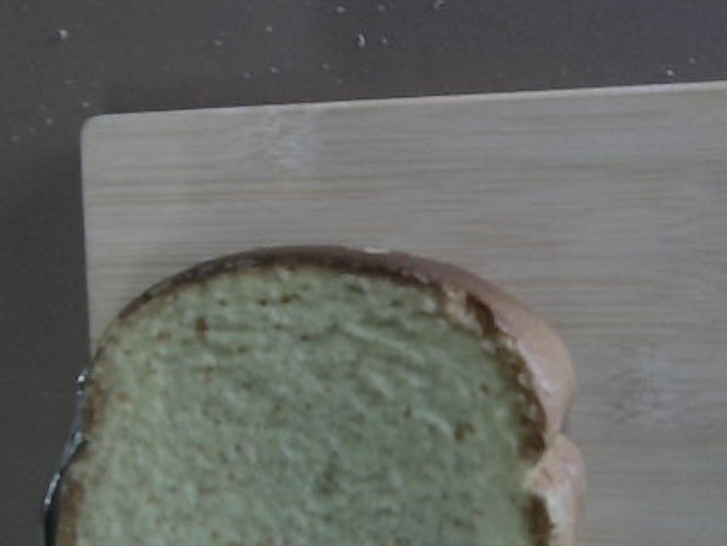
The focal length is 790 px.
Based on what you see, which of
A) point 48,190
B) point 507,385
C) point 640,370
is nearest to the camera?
point 507,385

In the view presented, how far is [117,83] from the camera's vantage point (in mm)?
208

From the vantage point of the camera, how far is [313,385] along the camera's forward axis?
14.6 centimetres

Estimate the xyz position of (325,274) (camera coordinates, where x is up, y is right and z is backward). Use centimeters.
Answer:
(0.0, -0.7, -14.5)

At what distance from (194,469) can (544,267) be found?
0.272 ft

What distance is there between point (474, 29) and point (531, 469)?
0.347 ft

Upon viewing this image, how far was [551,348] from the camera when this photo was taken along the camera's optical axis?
15.9 cm

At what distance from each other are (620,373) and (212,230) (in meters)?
0.098

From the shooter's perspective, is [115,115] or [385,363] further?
[115,115]

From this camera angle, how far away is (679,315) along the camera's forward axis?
0.546 ft

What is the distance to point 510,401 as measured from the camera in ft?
0.451

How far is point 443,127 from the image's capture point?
6.92 inches

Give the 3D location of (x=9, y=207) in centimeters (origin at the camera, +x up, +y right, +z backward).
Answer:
(1.7, -9.3, -21.7)

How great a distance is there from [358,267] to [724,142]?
85mm

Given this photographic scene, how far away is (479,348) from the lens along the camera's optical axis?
139 mm

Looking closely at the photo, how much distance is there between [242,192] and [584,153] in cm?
7.9

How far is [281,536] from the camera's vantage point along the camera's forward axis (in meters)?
0.148

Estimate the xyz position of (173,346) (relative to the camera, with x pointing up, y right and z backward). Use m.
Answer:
(-0.014, -0.035, -0.151)

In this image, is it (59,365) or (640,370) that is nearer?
(640,370)

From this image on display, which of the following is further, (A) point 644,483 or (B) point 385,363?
(A) point 644,483

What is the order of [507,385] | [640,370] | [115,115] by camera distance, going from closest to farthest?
[507,385] → [640,370] → [115,115]

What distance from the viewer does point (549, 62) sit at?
18.4 cm

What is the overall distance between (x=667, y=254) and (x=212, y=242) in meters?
0.103
